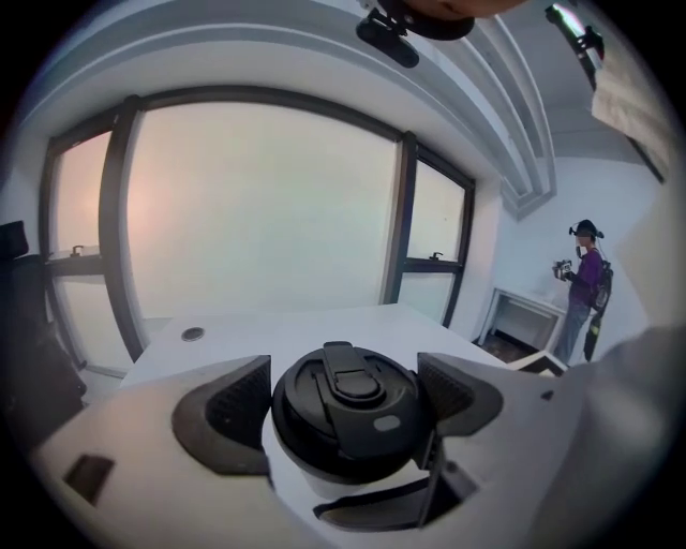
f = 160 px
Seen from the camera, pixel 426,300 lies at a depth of 144.8 cm.
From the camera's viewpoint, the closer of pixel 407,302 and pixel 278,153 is pixel 278,153.
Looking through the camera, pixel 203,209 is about 62.5 cm away.
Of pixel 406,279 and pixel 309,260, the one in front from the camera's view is pixel 309,260.
